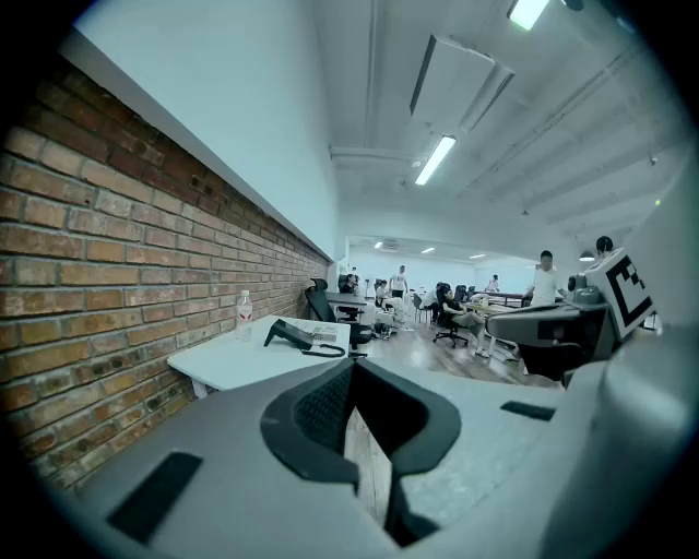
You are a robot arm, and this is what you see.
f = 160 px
Hey, which is nearer the camera, the telephone at (289, 334) or the spot at pixel (317, 274)?
the telephone at (289, 334)
Which one is closer to the lens, the spot at pixel (322, 226) or the spot at pixel (250, 369), in this image?
the spot at pixel (250, 369)
is the spot at pixel (339, 277) behind the spot at pixel (311, 152) depth-wise
yep
Determine whether the spot at pixel (348, 278) is positioned farther from the camera than the spot at pixel (211, 273).
yep
